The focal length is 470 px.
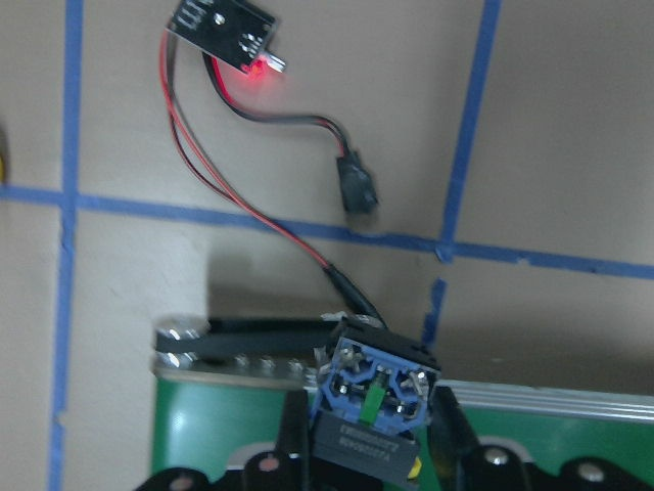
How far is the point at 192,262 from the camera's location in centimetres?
30.4

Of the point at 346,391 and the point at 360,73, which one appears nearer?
the point at 346,391

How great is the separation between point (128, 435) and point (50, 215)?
0.158 metres

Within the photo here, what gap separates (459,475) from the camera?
0.112 meters

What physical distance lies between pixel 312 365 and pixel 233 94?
0.544 ft

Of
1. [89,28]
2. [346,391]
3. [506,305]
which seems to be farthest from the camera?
[506,305]

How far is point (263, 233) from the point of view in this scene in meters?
0.302

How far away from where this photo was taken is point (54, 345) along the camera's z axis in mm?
313

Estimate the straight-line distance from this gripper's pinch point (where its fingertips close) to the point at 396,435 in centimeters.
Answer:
3.2

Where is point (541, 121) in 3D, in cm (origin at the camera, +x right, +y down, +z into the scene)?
(13.1, -7.8, 29.3)

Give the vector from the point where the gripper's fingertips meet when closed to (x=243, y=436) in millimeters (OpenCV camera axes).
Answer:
(-58, 42, 90)

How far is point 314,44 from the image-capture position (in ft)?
0.916

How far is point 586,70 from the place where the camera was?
11.32 inches

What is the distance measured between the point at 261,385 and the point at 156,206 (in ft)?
0.431

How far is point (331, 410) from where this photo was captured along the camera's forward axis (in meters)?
0.142

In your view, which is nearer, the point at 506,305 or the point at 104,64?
the point at 104,64

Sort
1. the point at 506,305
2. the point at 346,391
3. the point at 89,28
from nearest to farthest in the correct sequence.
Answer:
the point at 346,391 → the point at 89,28 → the point at 506,305

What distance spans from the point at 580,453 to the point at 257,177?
24.4 cm

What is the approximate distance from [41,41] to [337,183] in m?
0.191

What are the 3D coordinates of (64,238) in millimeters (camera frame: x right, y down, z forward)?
(-167, -5, 299)

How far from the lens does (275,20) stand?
0.875ft

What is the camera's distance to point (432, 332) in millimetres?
320

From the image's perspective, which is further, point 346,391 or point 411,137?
point 411,137

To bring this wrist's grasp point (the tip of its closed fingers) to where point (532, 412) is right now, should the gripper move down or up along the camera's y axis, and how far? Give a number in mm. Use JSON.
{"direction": "down", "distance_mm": 31}

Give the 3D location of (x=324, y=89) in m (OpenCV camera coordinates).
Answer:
(-0.003, -0.095, 0.285)

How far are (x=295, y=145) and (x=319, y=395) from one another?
0.598 ft

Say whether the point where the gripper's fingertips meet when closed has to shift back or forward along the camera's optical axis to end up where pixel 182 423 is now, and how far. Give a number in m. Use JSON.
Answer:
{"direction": "forward", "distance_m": 0.087}
